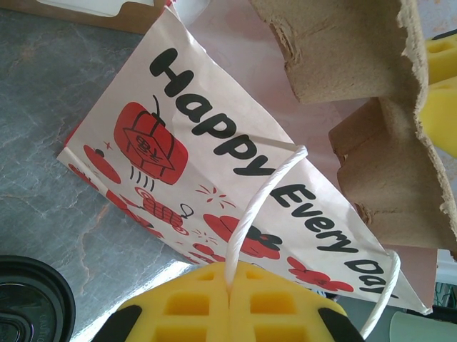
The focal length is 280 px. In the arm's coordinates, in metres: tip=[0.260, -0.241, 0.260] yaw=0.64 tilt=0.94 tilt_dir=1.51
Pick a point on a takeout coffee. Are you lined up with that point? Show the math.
Takeout coffee: at (28, 299)
Where the gripper would land, going straight down: (68, 248)
Error right in the image ~ -0.040 m
Error up in the image ~ -0.027 m
Image right, in the arm's axes = (cos(yaw), sin(yaw)) = (cos(0.64), sin(0.64)) = (0.802, 0.597)
Image up, in the arm's axes = (-sin(yaw), cos(yaw)) = (-0.597, 0.802)
Move = error right * image right + error up * image up = -0.040 * (0.802, 0.597) + (-0.027) * (-0.597, 0.802) = (-0.016, -0.046) m
New position = tip + move = (0.260, -0.241) + (-0.016, -0.046) = (0.244, -0.287) m
Distance to move = sqrt((-0.016)**2 + (-0.046)**2) = 0.049 m
Lined up (within 0.02 m)? 0.049 >= 0.02, so no
